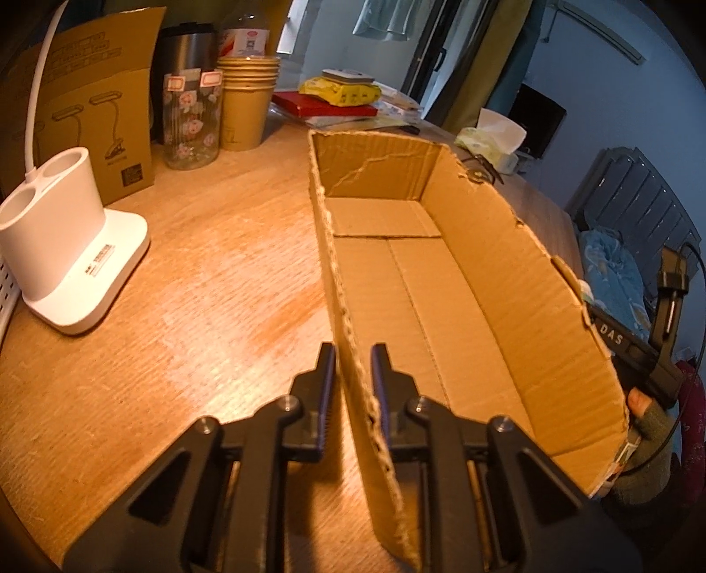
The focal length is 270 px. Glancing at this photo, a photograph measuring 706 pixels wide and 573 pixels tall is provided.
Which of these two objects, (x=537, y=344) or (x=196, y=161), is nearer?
(x=537, y=344)

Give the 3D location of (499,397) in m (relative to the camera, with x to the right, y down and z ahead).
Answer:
(0.091, 0.069, 0.137)

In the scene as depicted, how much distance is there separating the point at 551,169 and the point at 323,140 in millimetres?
2229

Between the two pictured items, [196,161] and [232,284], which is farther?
[196,161]

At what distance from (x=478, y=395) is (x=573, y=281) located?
0.084 meters

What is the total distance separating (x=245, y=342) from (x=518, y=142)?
59.7cm

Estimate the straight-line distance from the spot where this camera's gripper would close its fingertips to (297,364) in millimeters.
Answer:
28

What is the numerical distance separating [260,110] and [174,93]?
0.108 m

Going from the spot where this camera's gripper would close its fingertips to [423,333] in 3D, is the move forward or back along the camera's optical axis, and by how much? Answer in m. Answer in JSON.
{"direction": "forward", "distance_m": 0.029}

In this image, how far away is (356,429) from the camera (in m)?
0.103

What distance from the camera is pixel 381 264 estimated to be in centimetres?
19.2

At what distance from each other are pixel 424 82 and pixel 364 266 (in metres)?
1.156

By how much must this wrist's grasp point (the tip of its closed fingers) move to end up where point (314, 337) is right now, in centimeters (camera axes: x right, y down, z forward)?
(-2.0, -0.5, 1.5)

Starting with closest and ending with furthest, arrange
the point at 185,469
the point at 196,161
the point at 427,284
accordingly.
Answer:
the point at 185,469, the point at 427,284, the point at 196,161

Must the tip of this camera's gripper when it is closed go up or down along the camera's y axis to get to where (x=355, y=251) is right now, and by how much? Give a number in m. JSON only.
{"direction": "up", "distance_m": 0.059}

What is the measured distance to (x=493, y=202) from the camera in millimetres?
158

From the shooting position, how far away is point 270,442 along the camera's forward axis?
0.198 feet

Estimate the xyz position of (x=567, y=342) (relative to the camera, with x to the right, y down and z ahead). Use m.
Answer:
(0.116, 0.031, 0.109)

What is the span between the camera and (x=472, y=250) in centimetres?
18.4

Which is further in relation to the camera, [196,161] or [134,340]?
[196,161]

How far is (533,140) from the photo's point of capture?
4.268 feet

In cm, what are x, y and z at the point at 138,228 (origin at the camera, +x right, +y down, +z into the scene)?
(-14.9, -3.9, 14.4)

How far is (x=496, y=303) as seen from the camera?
164 millimetres

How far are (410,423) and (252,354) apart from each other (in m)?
0.089

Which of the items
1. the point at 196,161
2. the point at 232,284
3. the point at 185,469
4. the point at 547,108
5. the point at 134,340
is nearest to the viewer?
the point at 185,469

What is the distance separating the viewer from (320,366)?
99 mm

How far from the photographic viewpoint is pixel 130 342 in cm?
10.8
